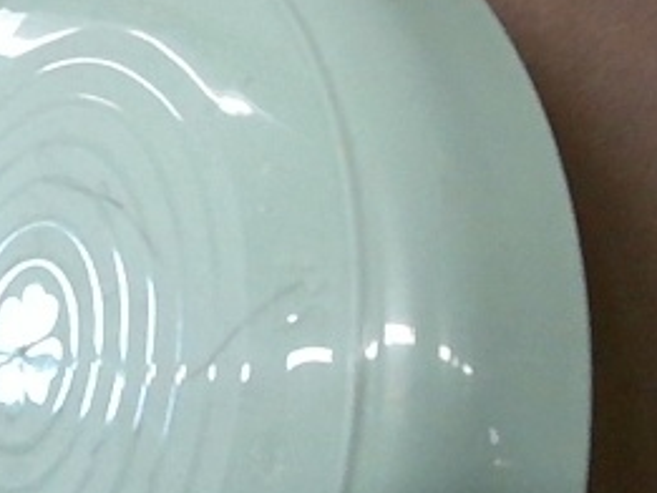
<question>The spot at pixel (147, 144) and the spot at pixel (393, 109): which one is nearer to the camera?</question>
<answer>The spot at pixel (393, 109) is closer to the camera.</answer>
<question>What's the range from the camera to the green plate at pixel (225, 333) in cm?</question>
<answer>The camera is 12.4 cm from the green plate at pixel (225, 333).</answer>
<question>What's the z-distance of the spot at pixel (426, 313) from the camera in cm?</question>
<answer>I'd say 10.7 cm.</answer>
<question>Please report how much more distance separates the camera from the spot at pixel (21, 64) than from the spot at pixel (86, 436). Measure in cm.</question>
<answer>I'd say 2.2 cm.</answer>
<question>Measure the green plate at pixel (225, 333) to the spot at pixel (341, 149), straight line. Measure in cm.</question>
<answer>They're about 2.8 cm apart.</answer>
<question>How far is the spot at pixel (620, 134) from where the picture was taken in cm?</question>
<answer>It's 18.0 cm away.</answer>
